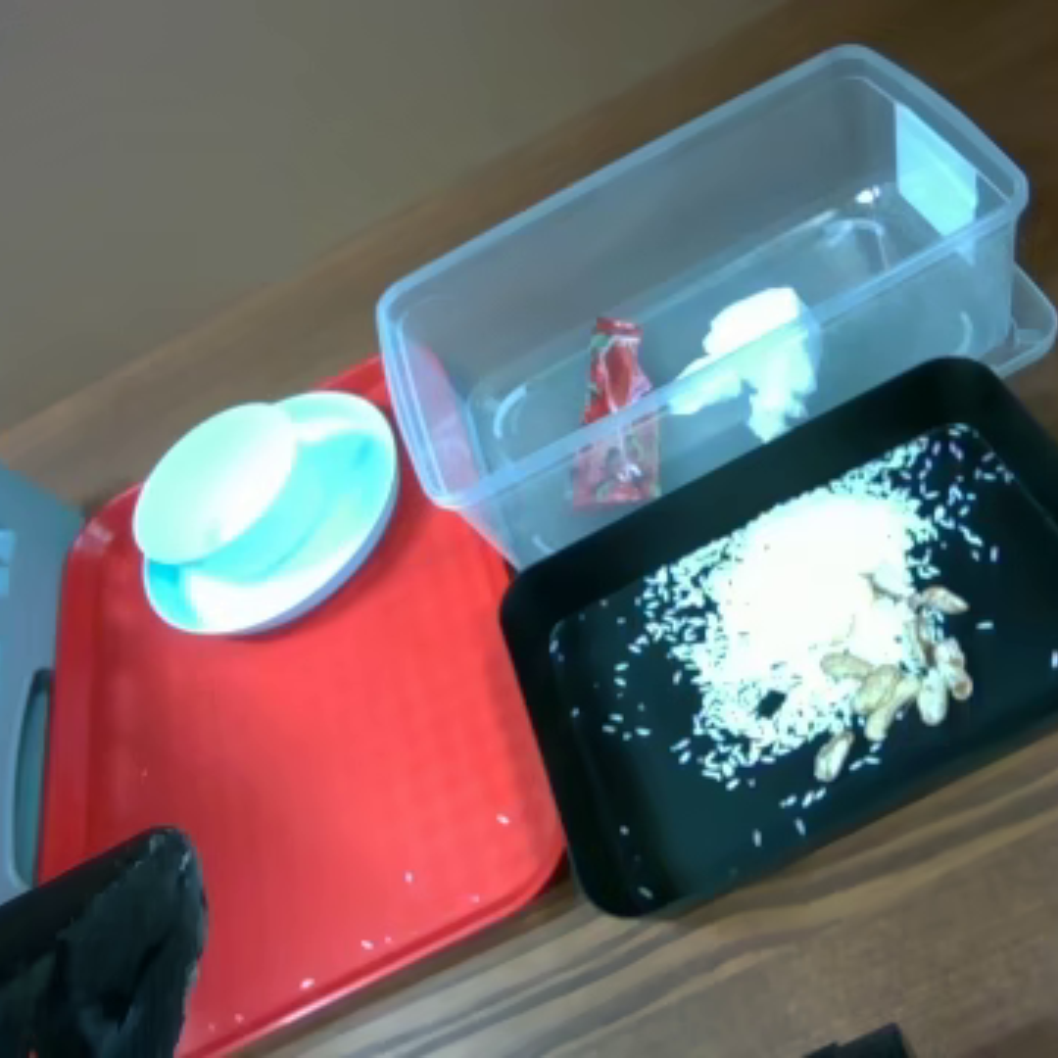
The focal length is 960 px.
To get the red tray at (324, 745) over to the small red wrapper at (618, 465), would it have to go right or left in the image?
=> right
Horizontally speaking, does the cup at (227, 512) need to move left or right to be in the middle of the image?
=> right
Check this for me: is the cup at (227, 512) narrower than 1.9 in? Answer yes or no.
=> No.
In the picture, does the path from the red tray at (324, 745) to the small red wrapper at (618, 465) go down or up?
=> up
